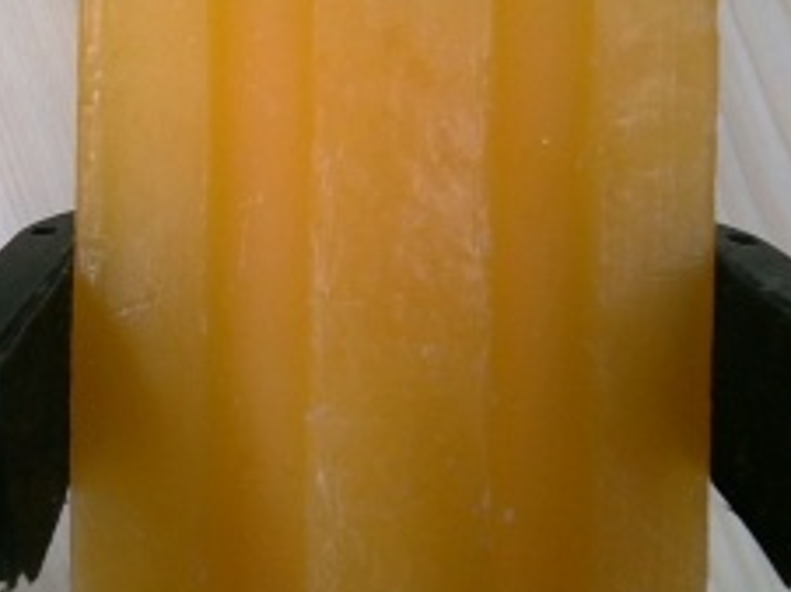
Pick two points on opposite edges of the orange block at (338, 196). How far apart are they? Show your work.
Real size ≈ 6.5 cm
Edge pixels: (78, 196), (712, 196)
Size in the image = 712 - 78 = 634 px
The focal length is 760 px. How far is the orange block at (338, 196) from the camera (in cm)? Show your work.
Depth = focal length * real size / size in the image = 760 * 6.5 / 634 = 7.8 cm
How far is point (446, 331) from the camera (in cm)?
7.6
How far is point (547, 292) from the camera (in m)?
0.077
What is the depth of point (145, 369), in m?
0.077
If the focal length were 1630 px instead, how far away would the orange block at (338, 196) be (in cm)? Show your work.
Depth = focal length * real size / size in the image = 1630 * 6.5 / 634 = 16.7 cm
